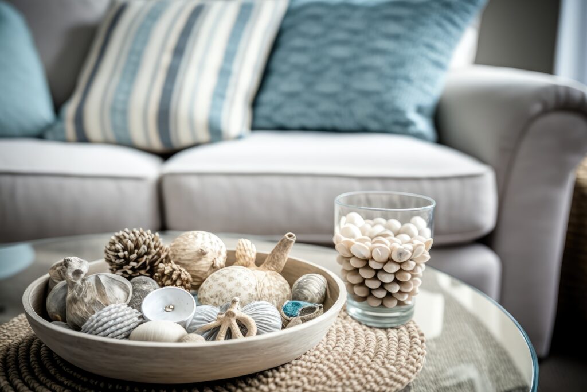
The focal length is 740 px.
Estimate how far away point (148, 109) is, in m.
1.649
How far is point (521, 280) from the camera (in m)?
1.445
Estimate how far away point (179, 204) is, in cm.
141.9
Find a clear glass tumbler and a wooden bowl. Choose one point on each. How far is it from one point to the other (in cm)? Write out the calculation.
Clear glass tumbler: at (382, 252), depth ≈ 80.5 cm
Wooden bowl: at (184, 353), depth ≈ 63.3 cm
Gap across the image ≈ 20.4 cm
Depth gap = 80.5 − 63.3 = 17.2 cm
Distance = √(gap across the image² + depth gap²) = √(20.4² + 17.2²) = 26.7 cm
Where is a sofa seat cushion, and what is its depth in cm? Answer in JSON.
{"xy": [317, 178], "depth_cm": 139.6}
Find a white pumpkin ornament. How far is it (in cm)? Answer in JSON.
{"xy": [250, 277], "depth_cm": 77.3}
